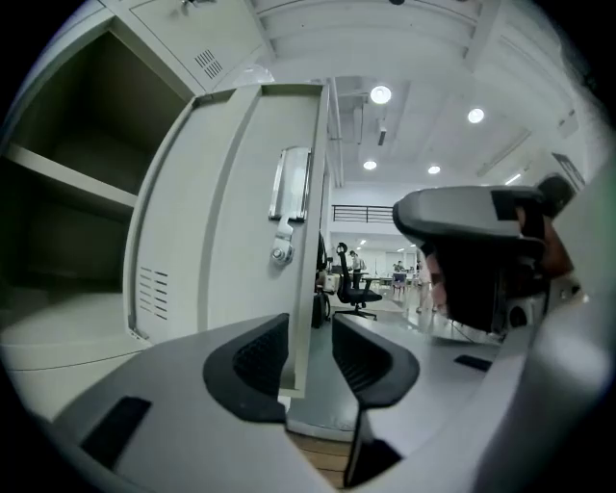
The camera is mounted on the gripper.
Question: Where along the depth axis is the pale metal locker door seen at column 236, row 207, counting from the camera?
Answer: approximately 14.8 centimeters

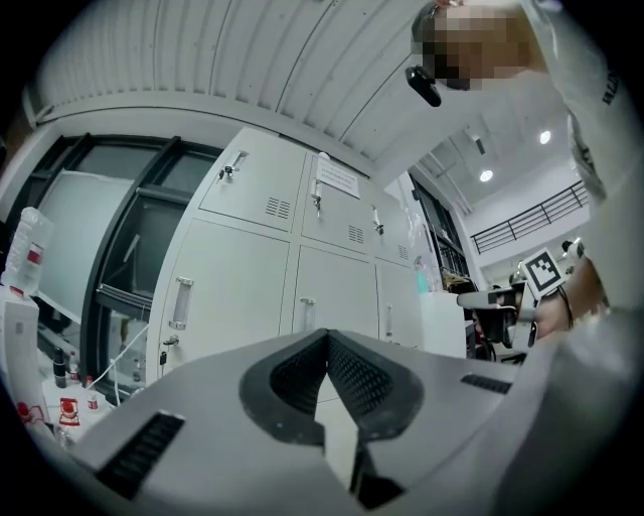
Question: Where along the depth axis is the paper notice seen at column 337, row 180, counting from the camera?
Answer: approximately 60.2 centimeters

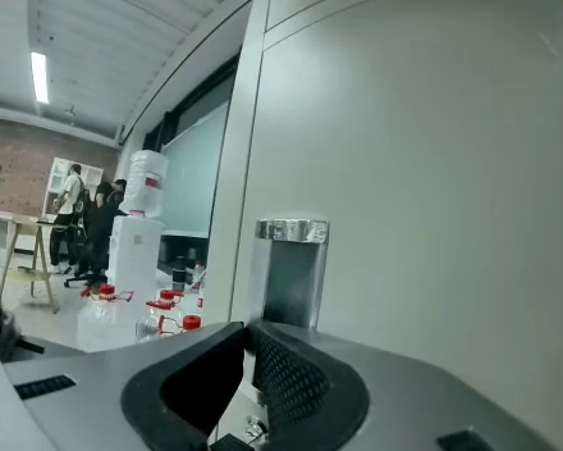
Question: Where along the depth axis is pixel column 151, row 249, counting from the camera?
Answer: approximately 108.1 centimeters

